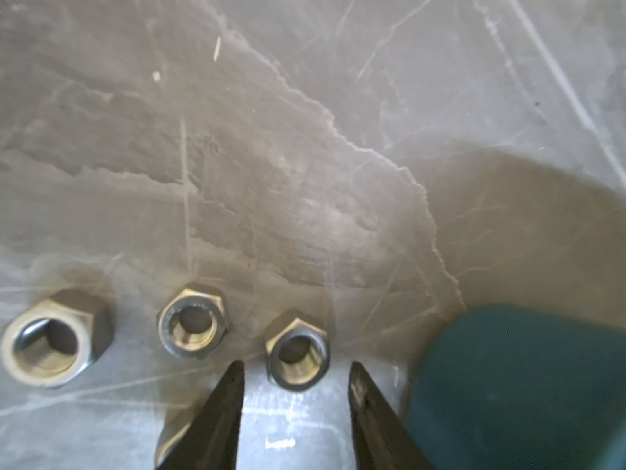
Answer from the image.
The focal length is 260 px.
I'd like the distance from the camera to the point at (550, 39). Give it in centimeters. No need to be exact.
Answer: 13cm
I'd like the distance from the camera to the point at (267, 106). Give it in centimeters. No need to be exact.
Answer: 10cm
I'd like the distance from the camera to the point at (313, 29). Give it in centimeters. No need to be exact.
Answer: 10cm
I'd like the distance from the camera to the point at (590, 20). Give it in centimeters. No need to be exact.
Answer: 14cm
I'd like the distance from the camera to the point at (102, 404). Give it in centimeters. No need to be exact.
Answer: 9cm
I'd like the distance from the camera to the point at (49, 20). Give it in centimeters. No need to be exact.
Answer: 7cm
